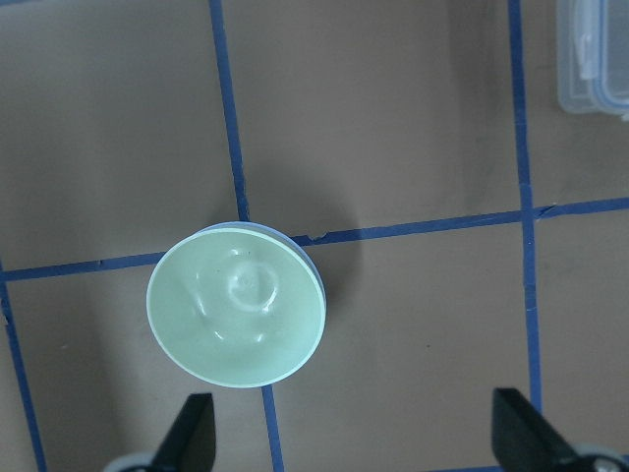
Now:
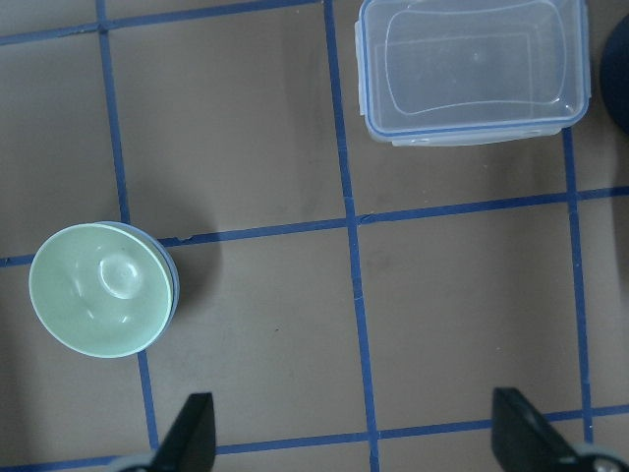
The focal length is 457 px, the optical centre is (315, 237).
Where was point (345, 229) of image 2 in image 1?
[519, 224]
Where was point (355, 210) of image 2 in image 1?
[533, 201]
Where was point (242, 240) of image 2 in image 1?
[388, 238]
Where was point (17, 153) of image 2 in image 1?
[107, 134]
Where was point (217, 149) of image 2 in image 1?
[359, 126]
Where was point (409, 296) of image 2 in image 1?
[596, 306]
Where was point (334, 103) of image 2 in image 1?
[513, 63]
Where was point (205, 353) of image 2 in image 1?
[340, 372]
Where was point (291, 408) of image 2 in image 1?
[442, 435]
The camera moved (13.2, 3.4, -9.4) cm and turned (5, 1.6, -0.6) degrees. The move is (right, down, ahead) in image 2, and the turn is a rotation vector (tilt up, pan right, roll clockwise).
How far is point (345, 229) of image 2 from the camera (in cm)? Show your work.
In image 1: (519, 224)
Lens distortion: small
With the camera's turn undone = (519, 224) rotated by (-5, -1.6, 0.6) degrees = (504, 266)
Parallax in x = 504 - 345 = 159 px
Pixels from centre = 504 - 315 = 189 px
Depth = (focal length * move right - pixels from centre * move ahead) / parallax = (457 * 13.2 - 189 * (-9.4)) / 159 = (6032.4 - (-1776.6)) / 159 = 7809 / 159 = 49.1 cm
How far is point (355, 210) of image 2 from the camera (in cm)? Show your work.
In image 1: (533, 201)
Lens distortion: small
With the camera's turn undone = (533, 201) rotated by (-5, -1.6, 0.6) degrees = (517, 243)
Parallax in x = 517 - 355 = 162 px
Pixels from centre = 517 - 315 = 202 px
Depth = (focal length * move right - pixels from centre * move ahead) / parallax = (457 * 13.2 - 202 * (-9.4)) / 162 = (6032.4 - (-1898.8)) / 162 = 7931.2 / 162 = 49.0 cm
